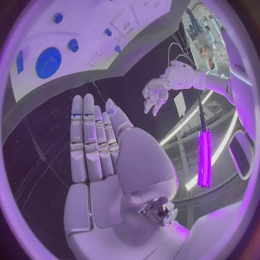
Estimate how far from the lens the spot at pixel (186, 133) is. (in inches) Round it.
99 inches

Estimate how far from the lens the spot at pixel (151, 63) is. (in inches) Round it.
28 inches

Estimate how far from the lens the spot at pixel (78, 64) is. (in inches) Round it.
6 inches

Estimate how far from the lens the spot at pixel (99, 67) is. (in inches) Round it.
11 inches

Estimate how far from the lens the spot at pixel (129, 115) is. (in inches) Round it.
41 inches

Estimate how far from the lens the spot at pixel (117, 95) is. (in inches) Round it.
37 inches

